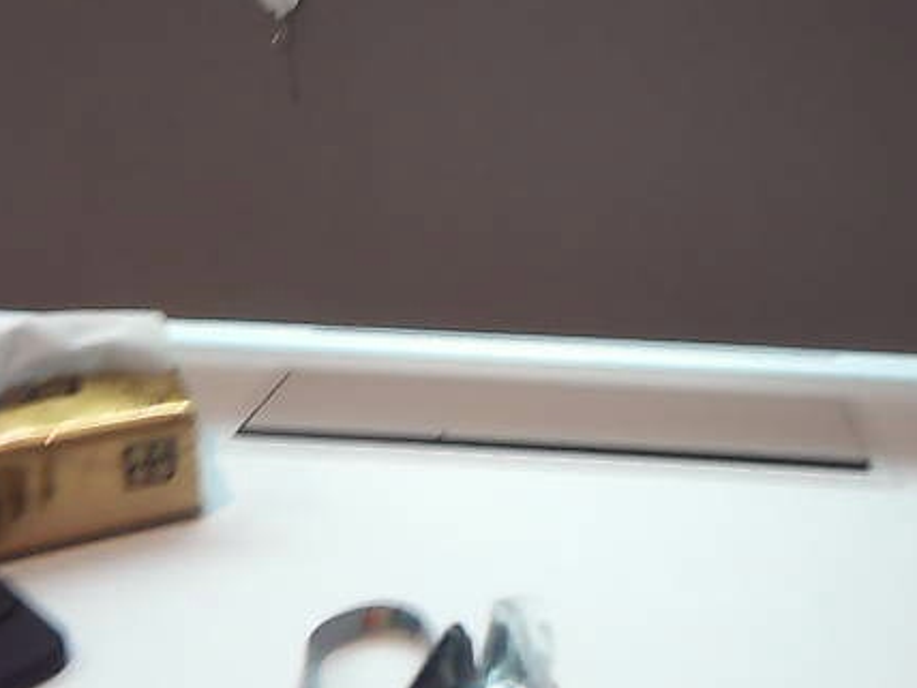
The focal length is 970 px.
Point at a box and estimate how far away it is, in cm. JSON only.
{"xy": [69, 459], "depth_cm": 45.2}
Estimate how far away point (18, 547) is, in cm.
45.2
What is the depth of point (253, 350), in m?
0.706
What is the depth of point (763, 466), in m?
0.565
